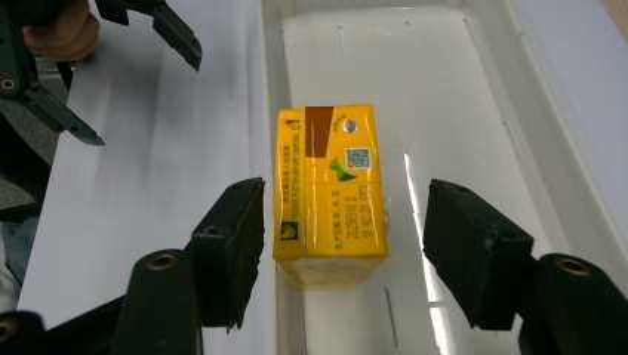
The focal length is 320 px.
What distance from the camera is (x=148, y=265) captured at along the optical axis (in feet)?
0.211

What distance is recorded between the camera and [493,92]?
0.895 ft

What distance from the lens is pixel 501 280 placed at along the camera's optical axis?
2.78 inches

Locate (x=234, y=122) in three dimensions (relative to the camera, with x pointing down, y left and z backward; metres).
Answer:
(-0.046, 0.065, -0.267)

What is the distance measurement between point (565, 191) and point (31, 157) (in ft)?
1.956

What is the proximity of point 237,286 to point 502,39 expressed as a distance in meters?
0.298

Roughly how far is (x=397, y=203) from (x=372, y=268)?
0.105 meters

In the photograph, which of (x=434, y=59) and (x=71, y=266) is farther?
(x=434, y=59)

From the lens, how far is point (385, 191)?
23.8cm

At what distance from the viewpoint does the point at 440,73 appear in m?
0.283

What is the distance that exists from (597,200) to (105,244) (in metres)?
0.322

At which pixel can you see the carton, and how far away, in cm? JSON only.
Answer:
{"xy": [329, 193], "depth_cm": 12.1}

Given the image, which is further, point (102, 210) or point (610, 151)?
point (610, 151)

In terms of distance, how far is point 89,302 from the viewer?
208 millimetres

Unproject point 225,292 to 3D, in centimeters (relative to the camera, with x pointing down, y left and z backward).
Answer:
(2.5, 1.9, -7.1)

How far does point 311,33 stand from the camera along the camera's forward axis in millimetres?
304

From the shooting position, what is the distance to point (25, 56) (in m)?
0.183

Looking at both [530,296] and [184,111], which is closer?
[530,296]
